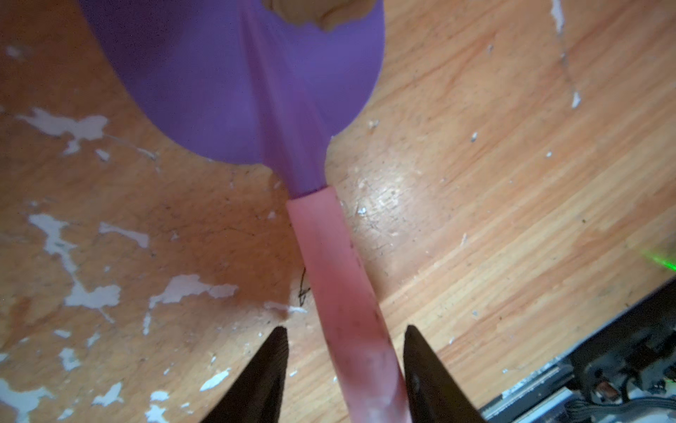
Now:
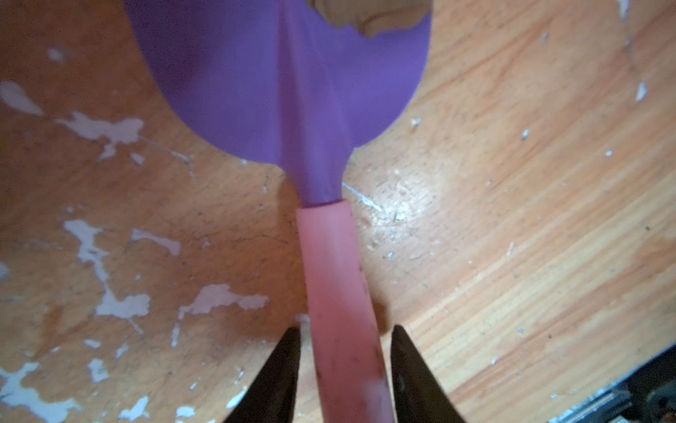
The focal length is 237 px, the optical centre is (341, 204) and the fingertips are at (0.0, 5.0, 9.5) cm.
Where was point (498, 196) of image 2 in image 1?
[451, 192]
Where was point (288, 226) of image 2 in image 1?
[254, 219]
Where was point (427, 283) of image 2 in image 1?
[388, 272]
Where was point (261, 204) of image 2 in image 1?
[227, 199]
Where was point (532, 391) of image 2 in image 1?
[486, 366]
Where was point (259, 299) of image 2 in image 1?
[229, 288]
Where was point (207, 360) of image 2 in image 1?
[179, 347]
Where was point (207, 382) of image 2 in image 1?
[180, 367]
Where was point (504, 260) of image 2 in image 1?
[458, 250]
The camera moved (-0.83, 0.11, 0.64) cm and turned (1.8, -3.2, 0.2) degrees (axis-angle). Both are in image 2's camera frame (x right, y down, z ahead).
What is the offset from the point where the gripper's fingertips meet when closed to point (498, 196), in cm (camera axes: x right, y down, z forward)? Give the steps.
Match in image 1: (451, 192)
Lens distortion: small
Corrected for the turn = (451, 192) rotated by (-1.8, 3.2, -0.2) degrees = (467, 199)
Parallax in x = 467 - 498 = -31 px
Pixels from centre = 467 - 341 = 126 px
Depth = (focal length * move right - pixels from centre * move ahead) / parallax = (237 * (-0.83) - 126 * 0.64) / (-31) = (-196.71 - 80.64) / (-31) = -277.35 / (-31) = 8.9 cm
Right of the camera = (x - centre x) * depth / focal length = (498 - 341) * 8.9 / 237 = 5.9 cm
Down from the camera = (y - centre y) * depth / focal length = (196 - 204) * 8.9 / 237 = -0.3 cm
From the fingertips = (right, down, depth) - fingertips = (5.9, -0.3, 8.9) - (0.0, 5.0, 9.5) = (5.9, -5.3, -0.6) cm
Would the fingertips close on that exact spot? no
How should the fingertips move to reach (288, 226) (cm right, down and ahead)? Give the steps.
Match in image 1: (254, 219)
Lens distortion: small
Corrected for the turn = (254, 219) rotated by (-1.8, 3.2, -0.2) degrees = (269, 226)
Parallax in x = 269 - 288 = -19 px
Pixels from centre = 269 - 341 = -72 px
Depth = (focal length * move right - pixels from centre * move ahead) / parallax = (237 * (-0.83) - (-72) * 0.64) / (-19) = (-196.71 - (-46.08)) / (-19) = -150.63 / (-19) = 7.9 cm
Right of the camera = (x - centre x) * depth / focal length = (288 - 341) * 7.9 / 237 = -1.8 cm
Down from the camera = (y - centre y) * depth / focal length = (226 - 204) * 7.9 / 237 = 0.7 cm
From the fingertips = (right, down, depth) - fingertips = (-1.8, 0.7, 7.9) - (0.0, 5.0, 9.5) = (-1.8, -4.3, -1.6) cm
Would the fingertips close on that exact spot? no
